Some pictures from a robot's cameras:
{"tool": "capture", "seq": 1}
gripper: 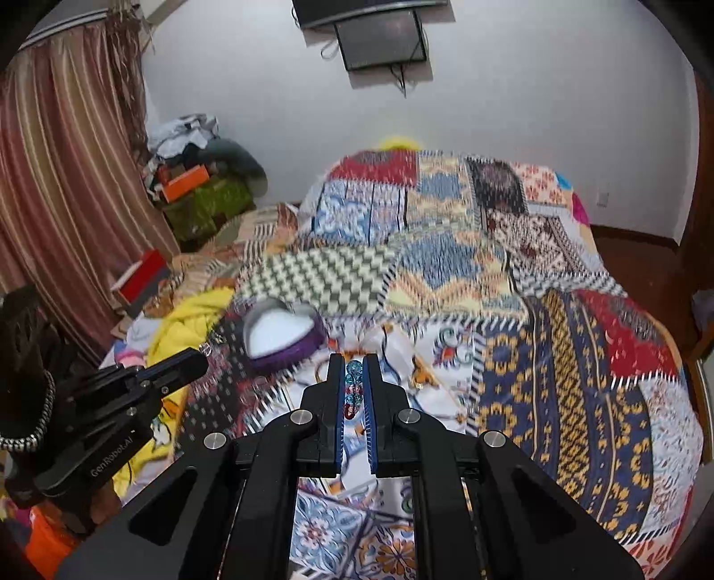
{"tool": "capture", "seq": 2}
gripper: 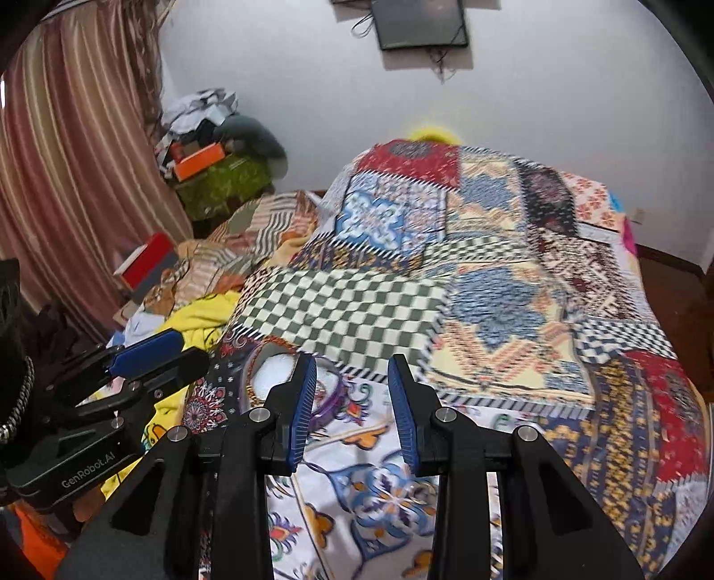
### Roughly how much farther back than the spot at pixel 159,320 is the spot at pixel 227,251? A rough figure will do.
224 millimetres.

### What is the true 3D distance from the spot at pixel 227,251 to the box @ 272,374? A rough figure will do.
706 millimetres.

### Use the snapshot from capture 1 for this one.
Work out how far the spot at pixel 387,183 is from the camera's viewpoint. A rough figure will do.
665 millimetres.

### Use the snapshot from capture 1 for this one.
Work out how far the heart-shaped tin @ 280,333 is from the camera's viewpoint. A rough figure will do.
323 millimetres.

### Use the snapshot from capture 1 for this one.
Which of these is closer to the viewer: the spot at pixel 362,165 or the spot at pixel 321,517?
The spot at pixel 321,517.

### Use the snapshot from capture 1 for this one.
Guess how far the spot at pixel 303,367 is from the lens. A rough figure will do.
302 millimetres.

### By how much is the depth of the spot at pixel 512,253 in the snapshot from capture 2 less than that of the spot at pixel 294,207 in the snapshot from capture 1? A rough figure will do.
657 millimetres.

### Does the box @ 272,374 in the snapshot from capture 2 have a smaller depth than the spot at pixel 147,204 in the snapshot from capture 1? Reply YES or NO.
YES.

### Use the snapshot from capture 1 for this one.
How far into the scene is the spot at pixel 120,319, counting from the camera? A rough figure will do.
1244 millimetres.

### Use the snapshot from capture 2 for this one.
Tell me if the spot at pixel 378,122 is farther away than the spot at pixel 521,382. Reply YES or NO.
YES.

